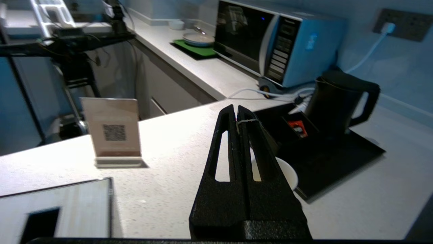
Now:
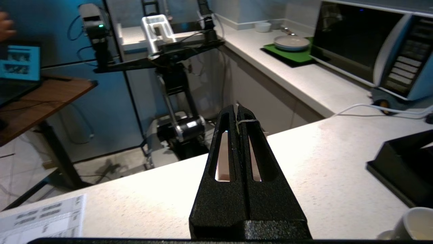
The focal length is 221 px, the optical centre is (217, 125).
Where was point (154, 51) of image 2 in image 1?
[47, 35]
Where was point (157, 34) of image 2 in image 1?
[52, 19]
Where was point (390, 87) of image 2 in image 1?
[271, 76]
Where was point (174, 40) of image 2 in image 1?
[74, 27]
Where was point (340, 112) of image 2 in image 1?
[230, 95]
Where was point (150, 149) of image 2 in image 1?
hidden
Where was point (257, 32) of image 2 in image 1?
[171, 29]
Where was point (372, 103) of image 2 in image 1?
[258, 89]
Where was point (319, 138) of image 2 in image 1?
[208, 117]
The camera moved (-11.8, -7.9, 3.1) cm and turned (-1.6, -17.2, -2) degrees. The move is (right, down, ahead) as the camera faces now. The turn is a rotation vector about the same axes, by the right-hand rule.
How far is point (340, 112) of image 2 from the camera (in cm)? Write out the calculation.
Match in image 1: (230, 95)
Lens distortion: small
With the camera's turn undone = (230, 95) rotated by (1.6, 17.2, 2) degrees = (301, 88)
Disparity in x = 301 − 340 = -39 px
Pixels from centre = 301 − 217 = 84 px
Depth = (focal length × move right − pixels from centre × move ahead) ÷ disparity = (221 × (-11.8) − 84 × 3.1) ÷ (-39) = (-2607.8 − 260.4) ÷ (-39) = -2868.2 ÷ (-39) = 73.5 cm
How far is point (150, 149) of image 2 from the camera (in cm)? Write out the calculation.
Match in image 1: hidden, so can't triangulate
Depth by eye ≈ 150.2 cm
